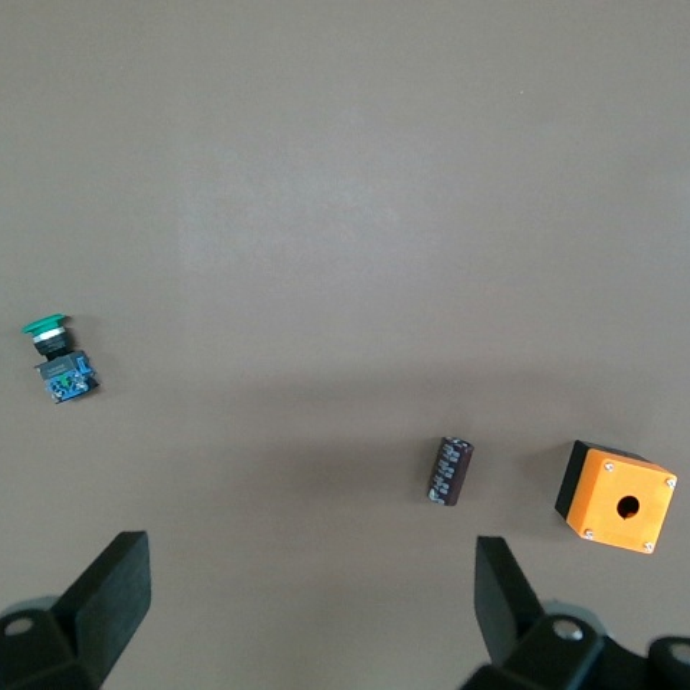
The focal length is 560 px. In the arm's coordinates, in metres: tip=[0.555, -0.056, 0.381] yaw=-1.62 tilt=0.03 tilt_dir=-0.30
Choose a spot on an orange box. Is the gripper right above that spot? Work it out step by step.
Orange box: pixel (614, 496)
Where the gripper would land: (336, 375)
Gap right in the image ≈ 0.252 m
Gap up in the image ≈ -0.107 m
Image right, in the arm's axes = (cos(yaw), sin(yaw)) = (cos(-1.62), sin(-1.62)) = (-0.049, -0.999)
Image up, in the arm's axes = (-sin(yaw), cos(yaw)) = (0.999, -0.049)
Move = gap right × image right + gap up × image up = 0.252 × (-0.049, -0.999) + (-0.107) × (0.999, -0.049) = (-0.119, -0.247) m
Target = tip + move = (0.555, -0.056) + (-0.119, -0.247) = (0.436, -0.303) m
Length of the move = √((-0.119)² + (-0.247)²) = 0.274 m
Lined up (within 0.02 m)? 0.274 ≥ 0.02, so no
